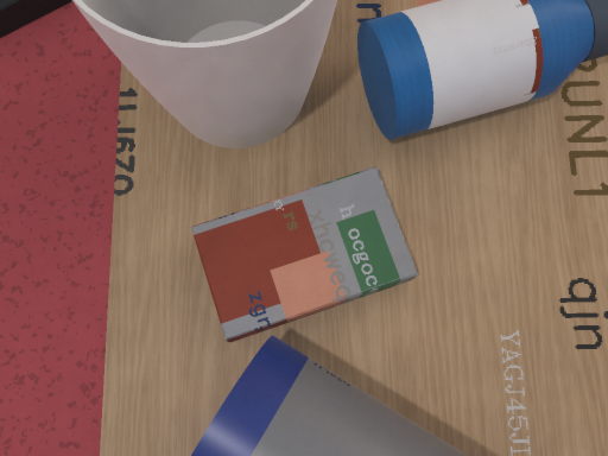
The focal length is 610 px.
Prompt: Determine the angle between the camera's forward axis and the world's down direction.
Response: Approximately 13 deg

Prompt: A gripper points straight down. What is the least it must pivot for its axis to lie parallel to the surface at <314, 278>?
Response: Approximately 90 deg

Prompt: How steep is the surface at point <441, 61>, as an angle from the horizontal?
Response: Approximately 21 deg

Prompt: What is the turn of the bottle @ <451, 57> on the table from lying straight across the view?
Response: Approximately 17 deg

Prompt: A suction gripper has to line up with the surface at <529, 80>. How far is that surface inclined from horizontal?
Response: Approximately 62 deg

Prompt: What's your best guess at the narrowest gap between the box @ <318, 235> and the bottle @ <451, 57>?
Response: Approximately 1.3 cm

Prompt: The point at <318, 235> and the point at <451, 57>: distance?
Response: Approximately 8.5 cm

